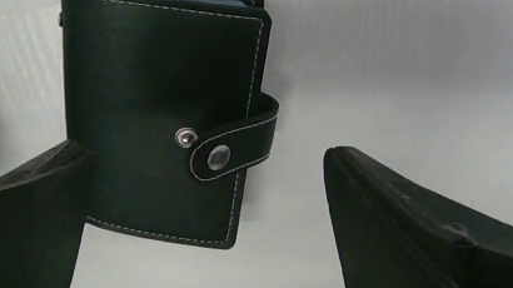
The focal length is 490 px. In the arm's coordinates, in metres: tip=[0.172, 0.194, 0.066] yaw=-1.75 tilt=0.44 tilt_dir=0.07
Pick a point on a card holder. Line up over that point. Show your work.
Card holder: at (164, 55)
Spot straight below the gripper: (227, 105)
Gap right in the picture ≈ -0.024 m
Gap up in the picture ≈ 0.019 m
Picture right, in the arm's axes = (cos(yaw), sin(yaw)) = (cos(-1.75), sin(-1.75)) = (-0.178, -0.984)
Picture up, in the arm's axes = (-sin(yaw), cos(yaw)) = (0.984, -0.178)
Move = gap right × picture right + gap up × picture up = -0.024 × (-0.178, -0.984) + 0.019 × (0.984, -0.178) = (0.023, 0.020) m
Goal = tip + move = (0.172, 0.194) + (0.023, 0.020) = (0.195, 0.214) m
Distance to move = √(0.023² + 0.020²) = 0.030 m
Already lined up (within 0.02 m)? 0.030 ≥ 0.02, so no
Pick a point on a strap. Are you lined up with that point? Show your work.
Strap: at (237, 145)
Spot straight below the gripper: (227, 105)
Gap right in the picture ≈ 0.004 m
Gap up in the picture ≈ -0.012 m
Picture right, in the arm's axes = (cos(yaw), sin(yaw)) = (cos(-1.75), sin(-1.75)) = (-0.178, -0.984)
Picture up, in the arm's axes = (-sin(yaw), cos(yaw)) = (0.984, -0.178)
Move = gap right × picture right + gap up × picture up = 0.004 × (-0.178, -0.984) + (-0.012) × (0.984, -0.178) = (-0.013, -0.002) m
Goal = tip + move = (0.172, 0.194) + (-0.013, -0.002) = (0.159, 0.192) m
Distance to move = √((-0.013)² + (-0.002)²) = 0.013 m
Lined up (within 0.02 m)? 0.013 < 0.02, so yes
